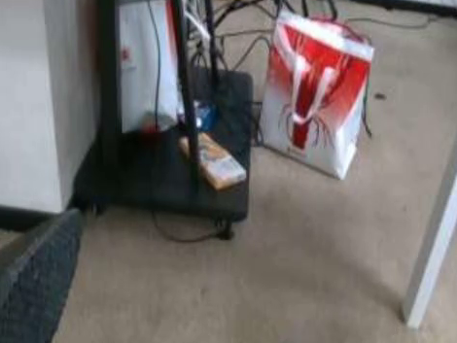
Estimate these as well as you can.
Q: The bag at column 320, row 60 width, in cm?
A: 28.6
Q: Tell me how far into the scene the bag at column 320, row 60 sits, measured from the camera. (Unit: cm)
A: 130.8
